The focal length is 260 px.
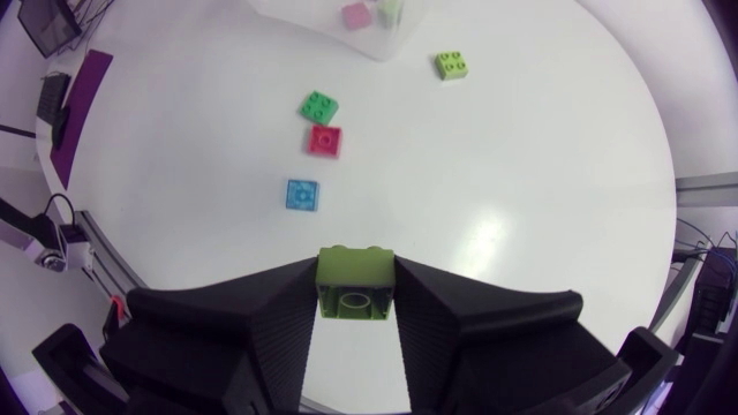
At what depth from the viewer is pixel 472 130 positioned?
11.39 inches

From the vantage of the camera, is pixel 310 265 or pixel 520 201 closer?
pixel 310 265

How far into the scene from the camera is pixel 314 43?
30.5 centimetres

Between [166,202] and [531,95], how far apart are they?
537mm

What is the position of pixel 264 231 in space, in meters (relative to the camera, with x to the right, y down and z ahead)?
(-0.112, 0.044, 0.296)

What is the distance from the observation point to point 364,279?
9.6cm

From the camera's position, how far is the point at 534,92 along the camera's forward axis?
0.287 metres

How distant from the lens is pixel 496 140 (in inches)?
11.32

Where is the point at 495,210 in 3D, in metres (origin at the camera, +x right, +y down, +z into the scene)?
(0.163, 0.019, 0.284)

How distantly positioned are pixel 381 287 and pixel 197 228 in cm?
30.3

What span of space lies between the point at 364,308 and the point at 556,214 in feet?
1.030

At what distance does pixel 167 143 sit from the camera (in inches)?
12.21

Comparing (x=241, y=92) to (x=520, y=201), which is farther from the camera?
(x=241, y=92)

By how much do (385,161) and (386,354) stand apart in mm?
236

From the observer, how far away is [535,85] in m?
0.287

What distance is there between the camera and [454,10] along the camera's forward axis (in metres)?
0.299

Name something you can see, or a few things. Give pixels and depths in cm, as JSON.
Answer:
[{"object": "lime brick", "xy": [354, 296], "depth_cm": 10.8}]

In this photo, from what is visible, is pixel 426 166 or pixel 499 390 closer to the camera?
pixel 499 390
